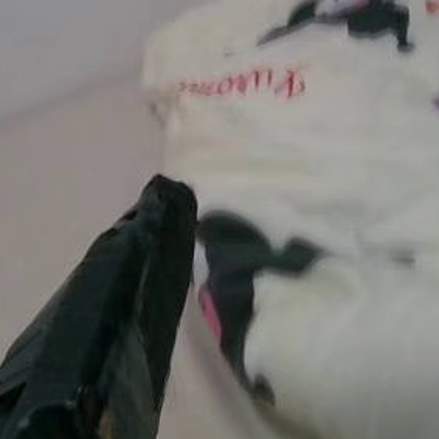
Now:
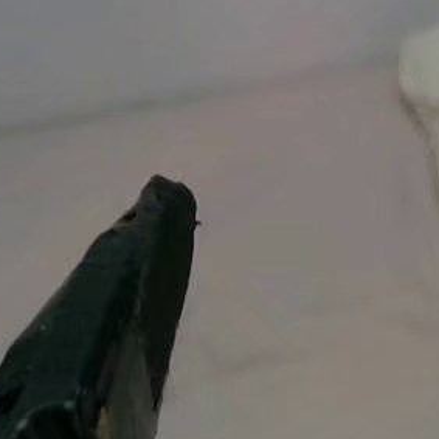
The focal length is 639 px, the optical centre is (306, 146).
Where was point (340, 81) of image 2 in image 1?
[84, 97]
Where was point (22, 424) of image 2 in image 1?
on the gripper
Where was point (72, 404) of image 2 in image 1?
on the gripper
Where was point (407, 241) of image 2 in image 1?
hidden
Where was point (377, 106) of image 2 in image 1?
[120, 113]
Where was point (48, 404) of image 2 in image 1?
on the gripper
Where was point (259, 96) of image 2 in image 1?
out of view
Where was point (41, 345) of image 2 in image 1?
on the gripper
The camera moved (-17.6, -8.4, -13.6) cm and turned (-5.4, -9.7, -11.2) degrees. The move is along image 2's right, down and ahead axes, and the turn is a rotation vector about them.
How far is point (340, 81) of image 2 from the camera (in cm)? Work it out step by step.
Same point in image 1: (84, 97)
Lens distortion: small
Without the rotation = (84, 97) rotated by (5.4, 9.7, 11.2) degrees = (216, 8)
Disparity in x = 216 - 340 = -124 px
Pixels from centre = 216 - 306 = -90 px
Depth = (focal length · move right - pixels from centre · move ahead) / disparity = (639 · (-17.6) - (-90) · (-13.6)) / (-124) = (-11246.4 - 1224) / (-124) = -12470.4 / (-124) = 100.6 cm
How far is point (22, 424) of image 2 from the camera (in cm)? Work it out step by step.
Same point in image 1: it moves with the camera, so can't triangulate
Depth ≈ 6.0 cm
